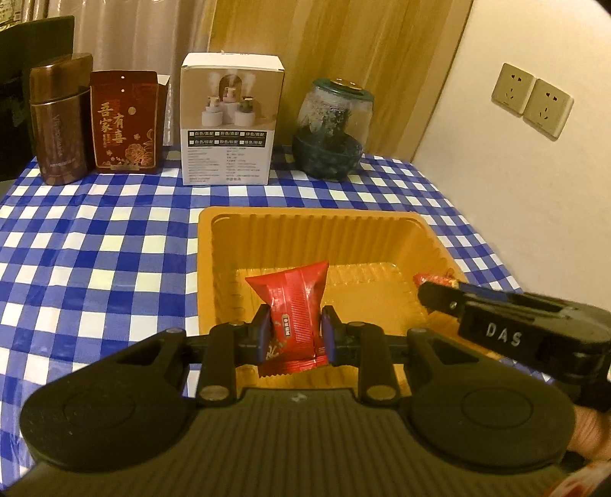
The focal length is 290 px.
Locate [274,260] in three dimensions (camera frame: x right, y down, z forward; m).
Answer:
(-0.026, 0.022, 0.315)

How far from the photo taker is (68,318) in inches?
7.98

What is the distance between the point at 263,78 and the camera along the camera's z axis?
0.32m

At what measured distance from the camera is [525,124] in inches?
14.08

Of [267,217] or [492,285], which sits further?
[492,285]

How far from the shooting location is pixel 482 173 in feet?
1.56

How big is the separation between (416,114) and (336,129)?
0.29 metres

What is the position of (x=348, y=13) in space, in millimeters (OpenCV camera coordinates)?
(89, -404, 381)

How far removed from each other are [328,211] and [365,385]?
0.847 ft

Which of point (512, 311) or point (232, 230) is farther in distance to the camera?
point (232, 230)

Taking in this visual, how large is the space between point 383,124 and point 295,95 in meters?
0.21

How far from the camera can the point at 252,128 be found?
0.37m

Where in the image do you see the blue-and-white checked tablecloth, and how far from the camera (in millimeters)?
(95, 244), 276 millimeters

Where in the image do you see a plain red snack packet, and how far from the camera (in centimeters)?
(295, 305), 14.7 centimeters

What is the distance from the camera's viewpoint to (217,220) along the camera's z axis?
27.0 centimetres

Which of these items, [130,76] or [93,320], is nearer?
[93,320]

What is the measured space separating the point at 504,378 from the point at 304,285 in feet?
0.37

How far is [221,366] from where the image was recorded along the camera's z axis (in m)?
0.07

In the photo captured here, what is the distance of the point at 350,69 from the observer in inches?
18.27
